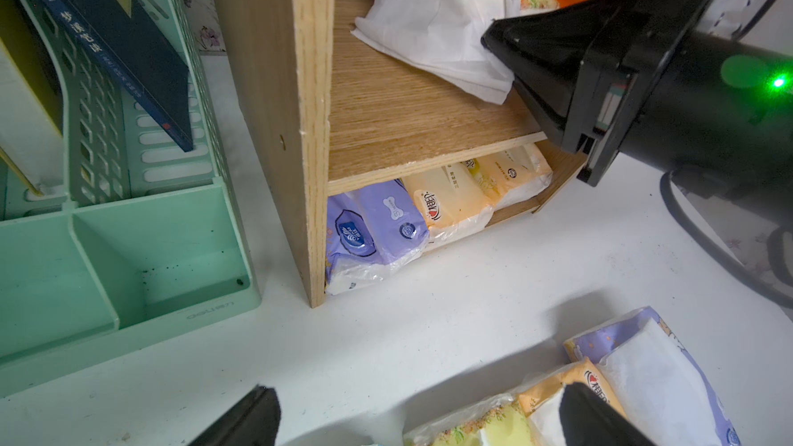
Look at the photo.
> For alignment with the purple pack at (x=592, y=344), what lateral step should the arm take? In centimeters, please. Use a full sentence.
The lateral move that lines the hand up with the purple pack at (x=592, y=344) is 16.8 cm right.
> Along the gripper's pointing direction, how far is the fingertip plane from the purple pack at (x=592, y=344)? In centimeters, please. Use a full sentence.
The purple pack at (x=592, y=344) lies ahead of the gripper tips, along the gripper axis, by 15.3 cm.
